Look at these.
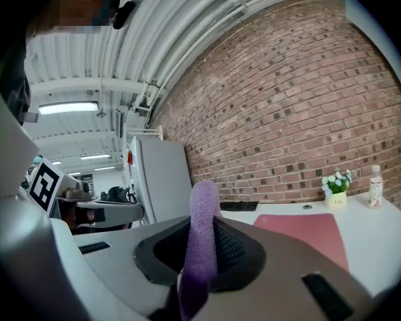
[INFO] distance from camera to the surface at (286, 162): 0.525m
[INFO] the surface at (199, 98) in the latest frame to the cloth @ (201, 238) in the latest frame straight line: 1.241m
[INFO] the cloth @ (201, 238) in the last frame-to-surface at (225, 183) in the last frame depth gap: 0.808m
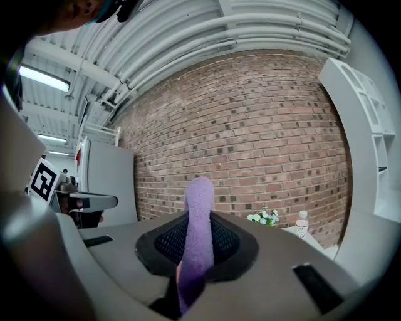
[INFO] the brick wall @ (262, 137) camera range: 0.583m
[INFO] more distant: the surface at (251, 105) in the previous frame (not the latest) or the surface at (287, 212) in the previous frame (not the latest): the surface at (251, 105) in the previous frame (not the latest)
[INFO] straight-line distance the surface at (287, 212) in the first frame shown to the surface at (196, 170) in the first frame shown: 0.948m
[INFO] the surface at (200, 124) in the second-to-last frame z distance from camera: 1.062m
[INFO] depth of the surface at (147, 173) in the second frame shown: 0.964m
